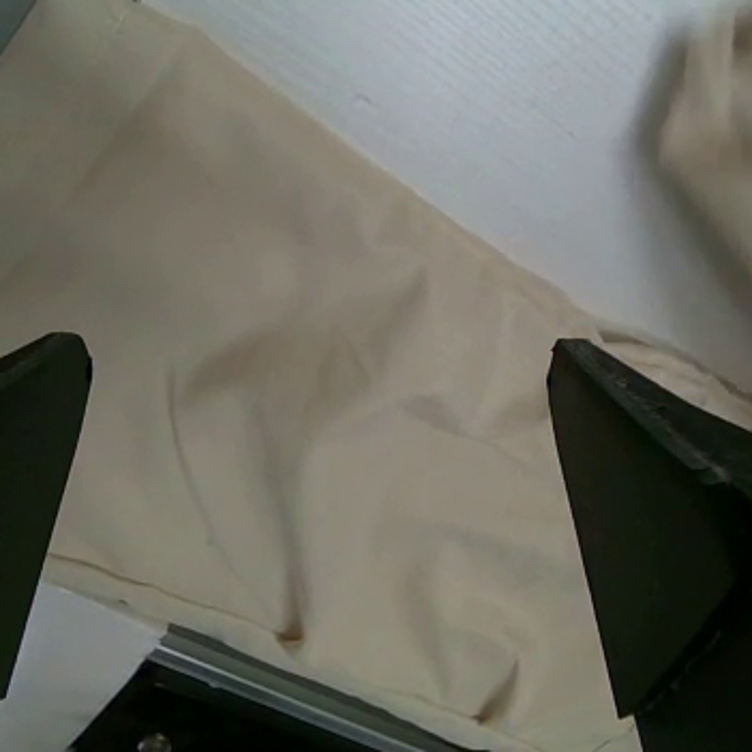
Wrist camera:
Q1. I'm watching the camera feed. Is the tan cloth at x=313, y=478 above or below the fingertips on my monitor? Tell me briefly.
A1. In the image, the tan cloth at x=313, y=478 is below the fingertips.

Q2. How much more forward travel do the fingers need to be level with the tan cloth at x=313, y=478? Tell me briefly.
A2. About 2.8 in along the axis.

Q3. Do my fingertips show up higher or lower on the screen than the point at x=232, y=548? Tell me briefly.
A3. The fingertips are higher in the frame.

